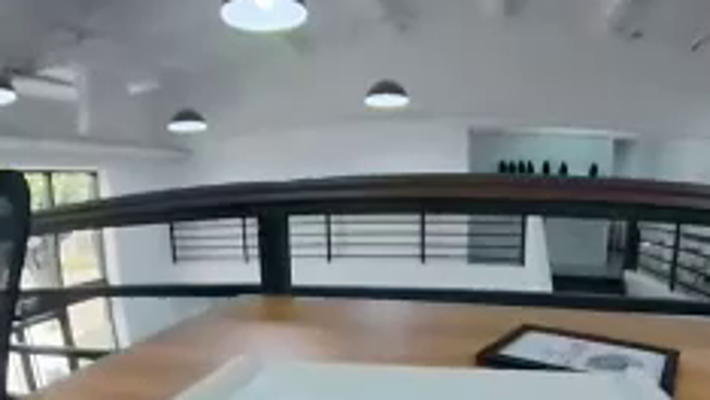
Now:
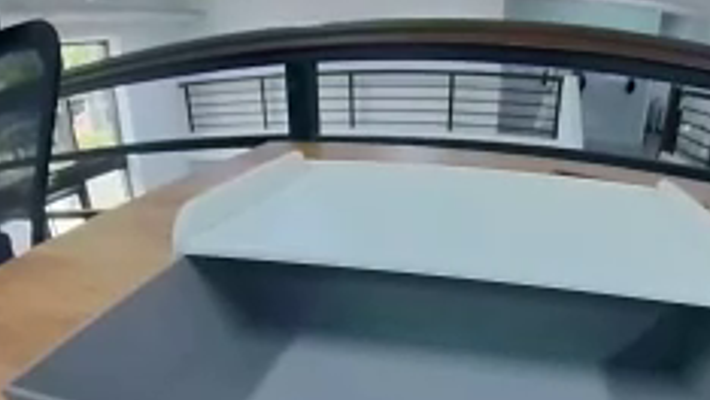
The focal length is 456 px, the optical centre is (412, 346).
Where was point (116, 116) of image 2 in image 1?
[101, 246]
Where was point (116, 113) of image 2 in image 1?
[102, 243]
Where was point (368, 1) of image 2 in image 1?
[343, 144]
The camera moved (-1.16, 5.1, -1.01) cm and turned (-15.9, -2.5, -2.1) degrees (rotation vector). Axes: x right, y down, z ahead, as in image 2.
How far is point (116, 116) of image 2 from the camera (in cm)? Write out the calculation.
Same point in image 1: (101, 246)
Lens distortion: too large to triangulate
Depth by eye ≈ 546.5 cm
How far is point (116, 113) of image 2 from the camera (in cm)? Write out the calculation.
Same point in image 1: (102, 243)
Lens distortion: too large to triangulate
Depth by eye ≈ 545.1 cm
